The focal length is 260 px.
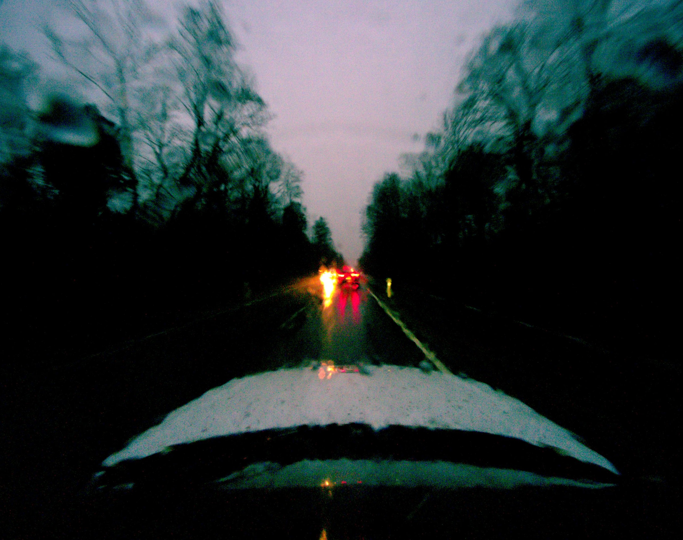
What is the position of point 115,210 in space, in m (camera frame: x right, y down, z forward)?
(-16.75, -4.13, 18.51)

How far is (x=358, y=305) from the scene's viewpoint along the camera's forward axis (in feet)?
68.3

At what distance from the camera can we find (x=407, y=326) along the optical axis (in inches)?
264

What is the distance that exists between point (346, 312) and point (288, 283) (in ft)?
74.0

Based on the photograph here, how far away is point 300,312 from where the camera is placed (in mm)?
9596

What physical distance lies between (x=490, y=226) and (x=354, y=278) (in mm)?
10350

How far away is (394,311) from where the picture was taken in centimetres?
864

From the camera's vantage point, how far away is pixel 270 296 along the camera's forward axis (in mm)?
17237

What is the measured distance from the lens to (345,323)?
7.24 meters

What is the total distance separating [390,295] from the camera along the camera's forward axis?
14995 millimetres

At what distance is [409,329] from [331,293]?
47.9ft

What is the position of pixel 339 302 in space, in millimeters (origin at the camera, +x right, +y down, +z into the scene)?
(-544, 2722, 20927)

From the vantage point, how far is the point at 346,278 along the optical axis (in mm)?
20983

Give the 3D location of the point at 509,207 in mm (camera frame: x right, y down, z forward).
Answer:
(9658, -3582, 15149)

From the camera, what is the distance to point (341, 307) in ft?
68.2
